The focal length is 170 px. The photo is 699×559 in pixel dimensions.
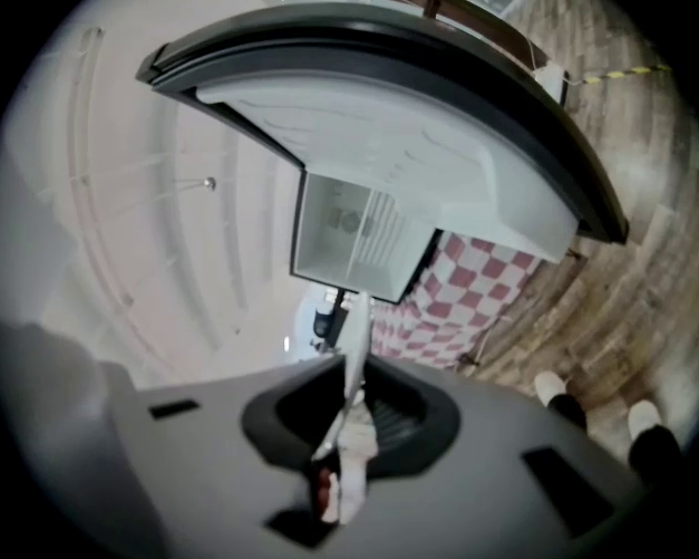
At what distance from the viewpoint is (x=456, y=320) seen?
525mm

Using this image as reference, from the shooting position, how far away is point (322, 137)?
19.0cm

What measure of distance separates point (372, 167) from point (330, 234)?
0.473m

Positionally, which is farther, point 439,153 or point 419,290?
point 419,290

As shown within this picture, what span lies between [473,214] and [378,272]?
528mm

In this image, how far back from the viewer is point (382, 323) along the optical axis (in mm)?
870

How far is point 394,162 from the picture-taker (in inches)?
8.47

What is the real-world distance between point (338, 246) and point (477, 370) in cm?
116.2

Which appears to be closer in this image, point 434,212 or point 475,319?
point 434,212

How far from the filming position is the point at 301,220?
503 millimetres

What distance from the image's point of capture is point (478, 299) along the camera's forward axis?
47.0cm

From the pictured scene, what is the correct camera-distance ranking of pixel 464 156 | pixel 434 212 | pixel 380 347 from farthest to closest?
pixel 380 347
pixel 434 212
pixel 464 156

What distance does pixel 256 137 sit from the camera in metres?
0.183

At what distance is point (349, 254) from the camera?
2.544 feet

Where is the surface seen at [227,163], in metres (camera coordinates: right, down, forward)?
(-1.008, -0.948, 1.031)

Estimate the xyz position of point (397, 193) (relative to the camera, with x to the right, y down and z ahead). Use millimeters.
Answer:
(113, -201, 359)

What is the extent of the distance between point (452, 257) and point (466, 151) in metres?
0.361

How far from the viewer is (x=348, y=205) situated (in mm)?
649

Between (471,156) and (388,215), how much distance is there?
1.854 feet

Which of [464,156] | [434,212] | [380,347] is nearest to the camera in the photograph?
[464,156]

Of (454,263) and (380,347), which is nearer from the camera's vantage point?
(454,263)

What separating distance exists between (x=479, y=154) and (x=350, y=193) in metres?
0.580

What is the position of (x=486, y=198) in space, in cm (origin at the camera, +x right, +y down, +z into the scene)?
(20.1, -11.8, 19.0)
